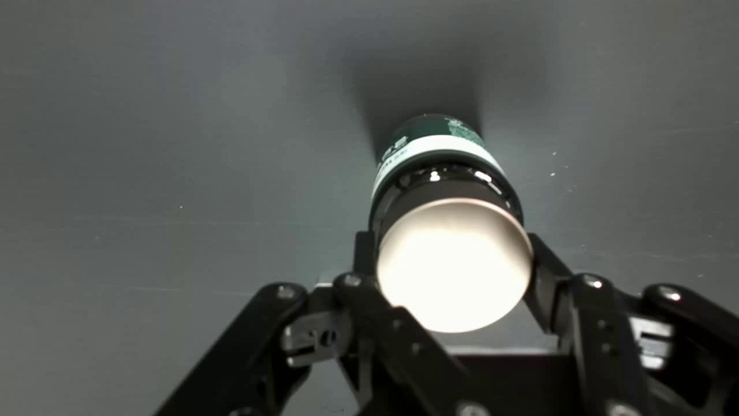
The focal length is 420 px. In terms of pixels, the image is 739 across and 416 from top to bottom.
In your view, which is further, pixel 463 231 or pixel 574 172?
pixel 574 172

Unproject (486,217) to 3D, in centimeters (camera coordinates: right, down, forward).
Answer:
(3.9, 0.2, 14.6)

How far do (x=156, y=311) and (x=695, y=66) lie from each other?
387 mm

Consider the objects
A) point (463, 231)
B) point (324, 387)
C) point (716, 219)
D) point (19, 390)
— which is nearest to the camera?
point (463, 231)

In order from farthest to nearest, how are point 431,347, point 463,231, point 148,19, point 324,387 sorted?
point 324,387
point 148,19
point 463,231
point 431,347

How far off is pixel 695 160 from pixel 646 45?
0.078m

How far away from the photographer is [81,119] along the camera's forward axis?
26.4 cm

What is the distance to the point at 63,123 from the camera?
0.874ft

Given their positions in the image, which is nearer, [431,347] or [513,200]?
[431,347]

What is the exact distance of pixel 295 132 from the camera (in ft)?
0.848

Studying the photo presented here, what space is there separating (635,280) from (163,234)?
32.6cm

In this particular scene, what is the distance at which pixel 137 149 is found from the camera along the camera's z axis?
271mm

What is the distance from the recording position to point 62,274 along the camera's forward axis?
0.318m

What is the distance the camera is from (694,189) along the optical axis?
10.14 inches

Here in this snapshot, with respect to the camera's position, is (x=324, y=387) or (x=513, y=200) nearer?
(x=513, y=200)

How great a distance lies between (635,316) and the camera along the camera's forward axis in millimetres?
114

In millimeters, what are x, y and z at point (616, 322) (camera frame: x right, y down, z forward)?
(56, 26, 97)

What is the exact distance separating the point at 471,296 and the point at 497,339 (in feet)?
0.594

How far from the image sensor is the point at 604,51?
228 millimetres

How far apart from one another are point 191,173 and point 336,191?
9.5 cm

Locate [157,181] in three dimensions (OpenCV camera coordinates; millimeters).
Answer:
(-141, -19, 279)

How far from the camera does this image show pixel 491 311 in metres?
0.158

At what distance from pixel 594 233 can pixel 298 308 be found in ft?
0.761
